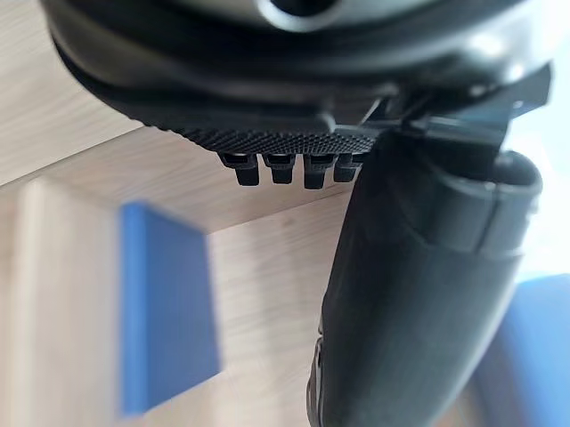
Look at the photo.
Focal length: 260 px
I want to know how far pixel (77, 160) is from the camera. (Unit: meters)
0.290 metres.

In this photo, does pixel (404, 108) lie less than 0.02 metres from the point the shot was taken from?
No.

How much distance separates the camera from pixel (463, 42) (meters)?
0.039 metres.

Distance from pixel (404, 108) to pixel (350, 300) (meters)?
0.041 metres.

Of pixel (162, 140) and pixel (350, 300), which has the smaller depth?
Pixel (350, 300).

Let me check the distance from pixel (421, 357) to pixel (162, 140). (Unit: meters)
0.315 metres.

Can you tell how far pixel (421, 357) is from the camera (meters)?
0.057 metres.

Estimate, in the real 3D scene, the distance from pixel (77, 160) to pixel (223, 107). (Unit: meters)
0.335 metres.

